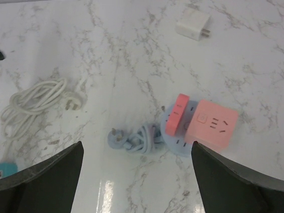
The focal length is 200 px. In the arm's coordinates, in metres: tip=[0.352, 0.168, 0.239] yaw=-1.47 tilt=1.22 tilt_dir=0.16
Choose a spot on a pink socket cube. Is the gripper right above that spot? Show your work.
Pink socket cube: pixel (210, 124)
Going straight down, the gripper lands at: (160, 172)
Gap right in the picture ≈ 0.083 m
Gap up in the picture ≈ 0.058 m
Picture right, in the arm's axes = (cos(yaw), sin(yaw)) = (cos(-1.47), sin(-1.47)) = (0.101, -0.995)
Picture up, in the arm's axes = (-sin(yaw), cos(yaw)) = (0.995, 0.101)
Move = gap right · picture right + gap up · picture up = 0.083 · (0.101, -0.995) + 0.058 · (0.995, 0.101) = (0.066, -0.077) m
New position = tip + move = (0.352, 0.168) + (0.066, -0.077) = (0.418, 0.091) m
Length of the move = √(0.066² + (-0.077)²) = 0.101 m
Lined up (within 0.02 m)? 0.101 ≥ 0.02, so no
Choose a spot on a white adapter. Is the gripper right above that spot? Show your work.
White adapter: pixel (193, 23)
Going straight down, the gripper lands at: (160, 172)
Gap right in the picture ≈ 0.088 m
Gap up in the picture ≈ 0.308 m
Picture right, in the arm's axes = (cos(yaw), sin(yaw)) = (cos(-1.47), sin(-1.47)) = (0.101, -0.995)
Picture up, in the arm's axes = (-sin(yaw), cos(yaw)) = (0.995, 0.101)
Move = gap right · picture right + gap up · picture up = 0.088 · (0.101, -0.995) + 0.308 · (0.995, 0.101) = (0.315, -0.056) m
New position = tip + move = (0.352, 0.168) + (0.315, -0.056) = (0.667, 0.112) m
Length of the move = √(0.315² + (-0.056)²) = 0.320 m
Lined up (within 0.02 m)? 0.320 ≥ 0.02, so no
